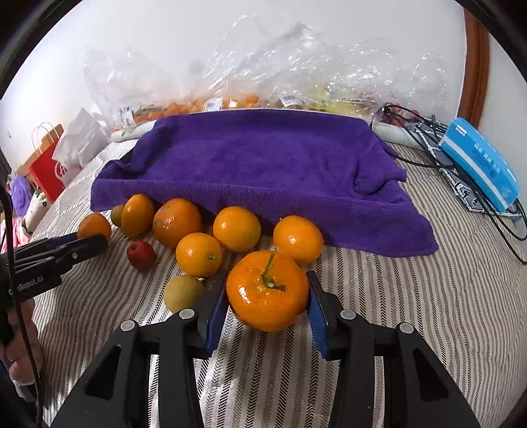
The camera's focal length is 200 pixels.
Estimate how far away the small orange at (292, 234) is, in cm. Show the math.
True size ≈ 3.5 cm
Edges: (276, 224), (320, 253)
Apparent size = √((320 − 276)² + (253 − 224)²) = 53 px
Distance from the camera = focal length × true size / apparent size = 200 × 3.5 / 53 = 13.2 cm
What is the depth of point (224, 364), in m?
0.098
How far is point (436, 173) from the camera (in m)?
0.223
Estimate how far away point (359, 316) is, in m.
0.073
